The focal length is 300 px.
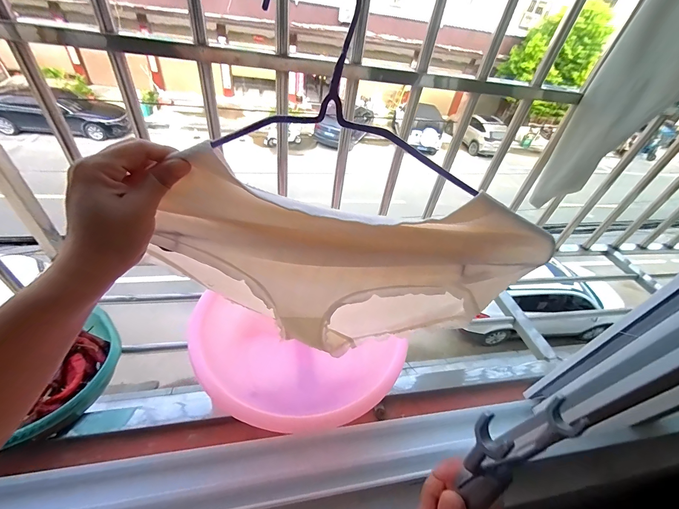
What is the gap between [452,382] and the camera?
1.849 feet

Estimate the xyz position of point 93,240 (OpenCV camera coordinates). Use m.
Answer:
(-0.180, -0.010, 0.219)

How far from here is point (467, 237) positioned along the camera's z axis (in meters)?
0.281

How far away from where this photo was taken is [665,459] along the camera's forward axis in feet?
1.711

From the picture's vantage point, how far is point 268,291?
0.335 metres

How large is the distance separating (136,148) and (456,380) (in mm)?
608

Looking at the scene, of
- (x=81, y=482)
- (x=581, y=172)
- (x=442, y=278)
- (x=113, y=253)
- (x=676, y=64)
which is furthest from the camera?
(x=581, y=172)

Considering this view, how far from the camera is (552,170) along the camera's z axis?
0.641 metres

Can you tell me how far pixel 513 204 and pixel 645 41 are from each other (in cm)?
36.3

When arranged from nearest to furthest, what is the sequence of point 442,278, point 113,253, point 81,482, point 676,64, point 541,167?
point 113,253 < point 442,278 < point 81,482 < point 676,64 < point 541,167

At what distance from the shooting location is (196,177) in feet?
0.846

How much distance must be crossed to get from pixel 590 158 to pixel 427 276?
534 mm

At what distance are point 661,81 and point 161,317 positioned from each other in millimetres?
1020

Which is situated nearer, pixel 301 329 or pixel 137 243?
pixel 137 243

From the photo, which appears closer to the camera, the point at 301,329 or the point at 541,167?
the point at 301,329

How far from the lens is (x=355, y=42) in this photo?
0.472m

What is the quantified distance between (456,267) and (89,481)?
0.508m

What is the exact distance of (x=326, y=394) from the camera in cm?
52.1

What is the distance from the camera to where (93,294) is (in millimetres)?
236

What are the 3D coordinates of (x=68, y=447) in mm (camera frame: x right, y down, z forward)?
(-379, 269, 415)

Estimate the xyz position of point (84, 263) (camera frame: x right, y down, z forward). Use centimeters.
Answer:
(-18.9, 0.6, 22.1)

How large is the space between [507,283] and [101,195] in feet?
1.217

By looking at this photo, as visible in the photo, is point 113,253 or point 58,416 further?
point 58,416
